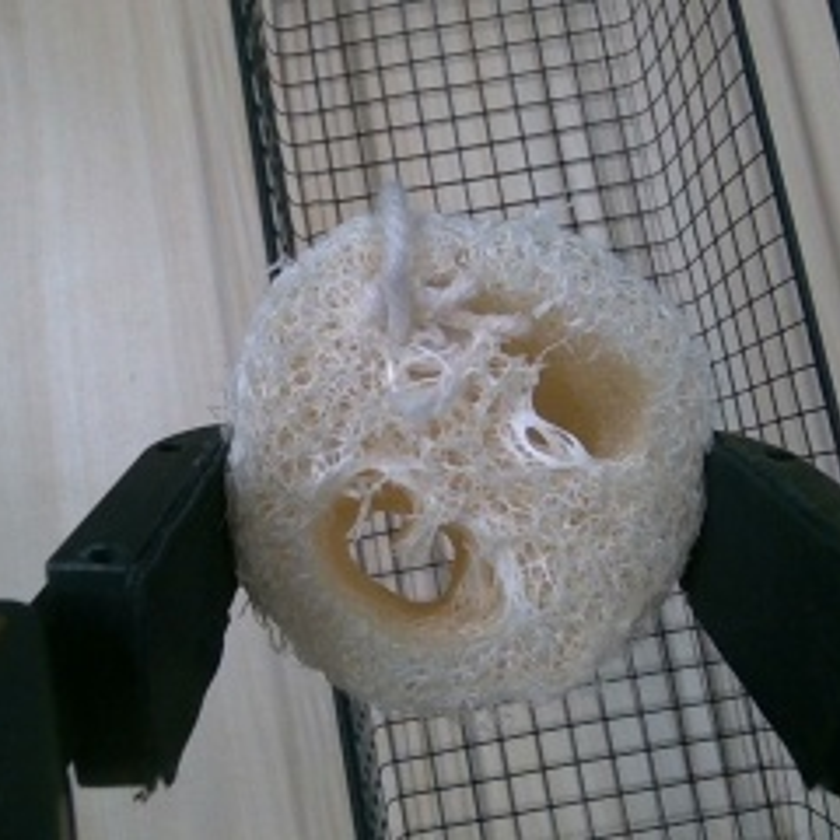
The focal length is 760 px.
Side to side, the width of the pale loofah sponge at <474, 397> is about 6 centimetres.
